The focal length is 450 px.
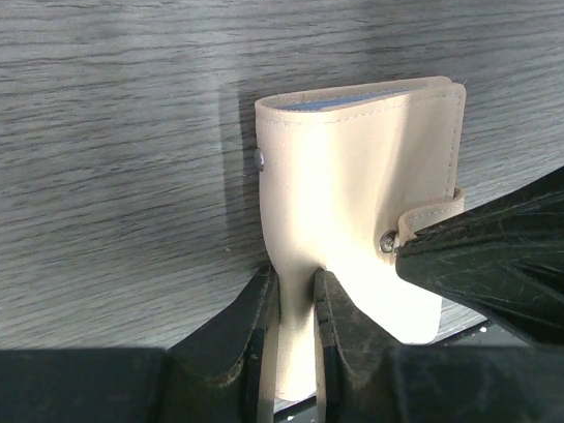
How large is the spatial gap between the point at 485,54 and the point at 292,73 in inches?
3.12

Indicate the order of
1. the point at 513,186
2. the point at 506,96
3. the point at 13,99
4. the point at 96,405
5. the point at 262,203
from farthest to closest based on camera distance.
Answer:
1. the point at 513,186
2. the point at 506,96
3. the point at 262,203
4. the point at 13,99
5. the point at 96,405

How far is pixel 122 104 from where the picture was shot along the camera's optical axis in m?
0.12

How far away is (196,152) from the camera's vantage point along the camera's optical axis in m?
0.13

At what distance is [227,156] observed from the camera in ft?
0.44

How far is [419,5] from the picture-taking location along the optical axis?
0.468 ft

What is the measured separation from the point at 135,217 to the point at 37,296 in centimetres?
3.4

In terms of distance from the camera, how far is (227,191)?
0.14 m

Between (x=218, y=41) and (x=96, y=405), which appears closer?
(x=96, y=405)

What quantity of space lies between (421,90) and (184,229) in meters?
0.08

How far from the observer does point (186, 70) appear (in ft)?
0.39

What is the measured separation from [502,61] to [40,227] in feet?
0.55

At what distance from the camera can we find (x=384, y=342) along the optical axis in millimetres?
85

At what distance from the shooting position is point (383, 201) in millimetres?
142

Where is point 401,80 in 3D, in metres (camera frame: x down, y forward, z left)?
(-0.044, 0.150, -0.040)

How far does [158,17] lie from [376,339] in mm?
92

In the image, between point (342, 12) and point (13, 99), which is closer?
point (13, 99)

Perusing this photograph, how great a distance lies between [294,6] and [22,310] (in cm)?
11.3

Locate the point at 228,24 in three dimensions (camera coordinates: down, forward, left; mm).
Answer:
(-50, 120, 14)

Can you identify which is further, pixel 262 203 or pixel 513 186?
pixel 513 186

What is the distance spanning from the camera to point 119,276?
13.3cm

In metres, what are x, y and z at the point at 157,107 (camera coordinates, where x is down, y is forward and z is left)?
(-0.028, 0.120, 0.033)

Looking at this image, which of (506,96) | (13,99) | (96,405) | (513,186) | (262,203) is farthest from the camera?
(513,186)
